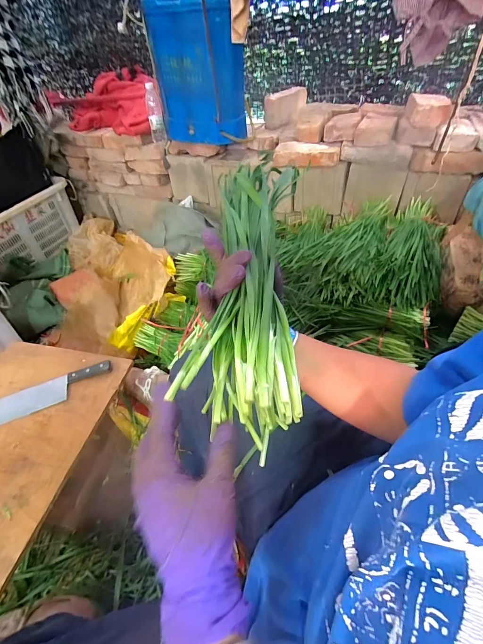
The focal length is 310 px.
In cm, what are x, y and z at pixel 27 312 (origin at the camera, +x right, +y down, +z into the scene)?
(-82.3, -3.5, 118.2)

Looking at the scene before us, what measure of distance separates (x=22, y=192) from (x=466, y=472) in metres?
2.048

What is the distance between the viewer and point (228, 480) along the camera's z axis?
0.796 ft

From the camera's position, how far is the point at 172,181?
150.4 cm

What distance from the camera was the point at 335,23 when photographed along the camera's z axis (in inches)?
46.29

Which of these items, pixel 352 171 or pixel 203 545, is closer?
pixel 203 545

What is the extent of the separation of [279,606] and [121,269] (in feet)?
4.719

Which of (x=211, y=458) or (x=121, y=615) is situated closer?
(x=211, y=458)

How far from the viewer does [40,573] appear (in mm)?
703

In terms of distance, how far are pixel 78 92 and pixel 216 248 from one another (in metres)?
2.313

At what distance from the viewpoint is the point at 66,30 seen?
1674 mm

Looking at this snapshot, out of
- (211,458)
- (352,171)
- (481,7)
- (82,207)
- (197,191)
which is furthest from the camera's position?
(82,207)

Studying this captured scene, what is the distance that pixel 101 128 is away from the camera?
5.422 feet

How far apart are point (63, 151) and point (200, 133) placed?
35.08 inches

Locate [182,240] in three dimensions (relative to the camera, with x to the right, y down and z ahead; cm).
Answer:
(-25.3, -34.8, 131.5)

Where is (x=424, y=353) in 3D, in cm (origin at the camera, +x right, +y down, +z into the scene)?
(50.9, 8.7, 85.3)

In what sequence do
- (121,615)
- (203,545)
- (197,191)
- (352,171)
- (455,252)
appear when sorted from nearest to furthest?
(203,545), (121,615), (455,252), (352,171), (197,191)

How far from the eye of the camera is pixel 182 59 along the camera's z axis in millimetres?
1186

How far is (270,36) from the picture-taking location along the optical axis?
52.68 inches

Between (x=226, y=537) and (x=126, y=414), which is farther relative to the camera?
(x=126, y=414)

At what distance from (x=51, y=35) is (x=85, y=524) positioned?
240.9 cm

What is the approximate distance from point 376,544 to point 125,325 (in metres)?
0.943

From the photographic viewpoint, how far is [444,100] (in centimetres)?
116.2
